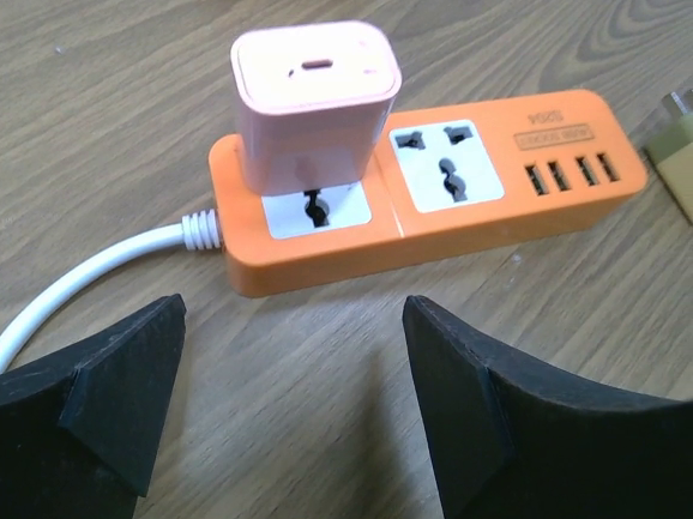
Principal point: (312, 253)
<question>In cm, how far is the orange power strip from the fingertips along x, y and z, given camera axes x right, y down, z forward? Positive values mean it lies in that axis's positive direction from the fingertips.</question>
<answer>[6.1, -4.3, 1.4]</answer>
